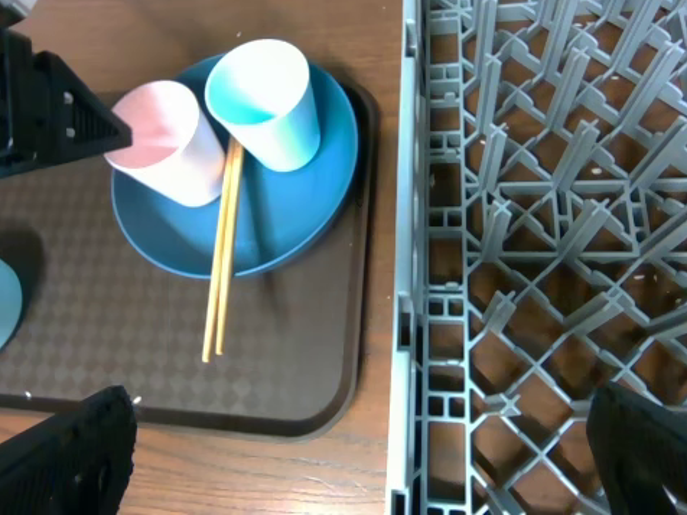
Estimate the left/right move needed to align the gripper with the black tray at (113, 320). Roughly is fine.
Probably 20 cm left.
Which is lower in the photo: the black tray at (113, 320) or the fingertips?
The fingertips are lower in the photo.
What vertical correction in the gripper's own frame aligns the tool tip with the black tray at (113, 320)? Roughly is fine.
The gripper's vertical error to the black tray at (113, 320), expressed in its own frame, is 14 cm down.
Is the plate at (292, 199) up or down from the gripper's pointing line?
For pointing at the plate at (292, 199), the required vertical shift in gripper coordinates is down.
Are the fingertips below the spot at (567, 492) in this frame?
No.
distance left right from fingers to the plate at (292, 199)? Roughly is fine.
5 cm left to line up with the plate at (292, 199).
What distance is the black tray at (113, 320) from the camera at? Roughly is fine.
39 cm.
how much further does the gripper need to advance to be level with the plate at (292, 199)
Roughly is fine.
About 30 cm along the axis.
